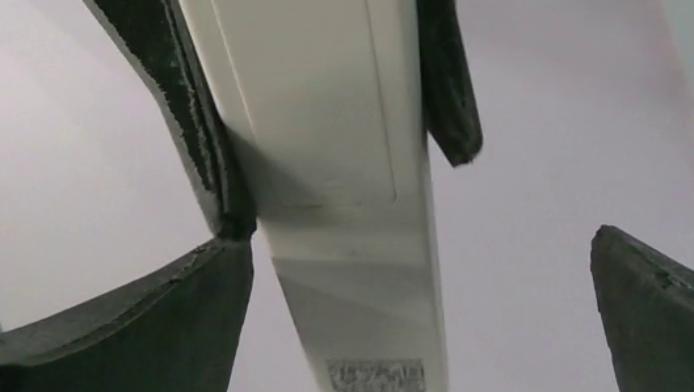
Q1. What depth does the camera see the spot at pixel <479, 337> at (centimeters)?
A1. It's 73.2 cm away.

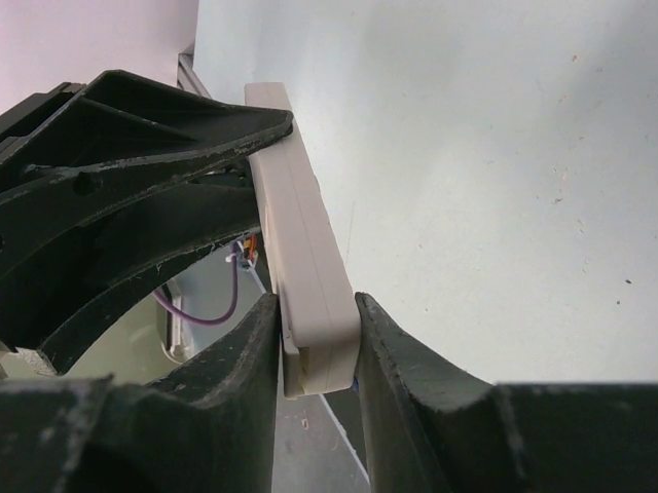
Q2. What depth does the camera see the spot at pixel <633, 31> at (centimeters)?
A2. It's 18.6 cm away.

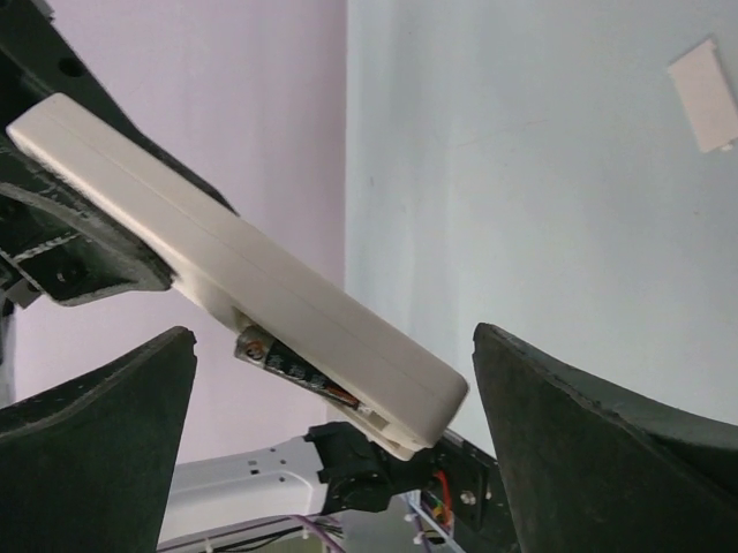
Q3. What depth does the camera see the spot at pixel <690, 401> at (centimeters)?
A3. It's 32.2 cm away.

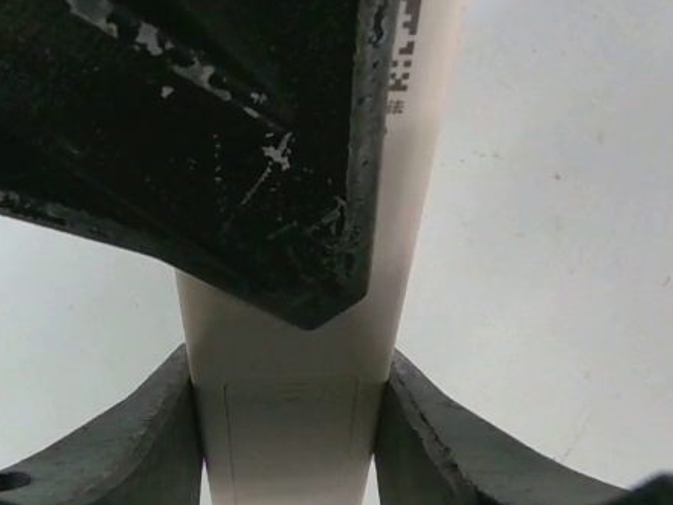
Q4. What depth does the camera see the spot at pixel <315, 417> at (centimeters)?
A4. It's 12.5 cm away.

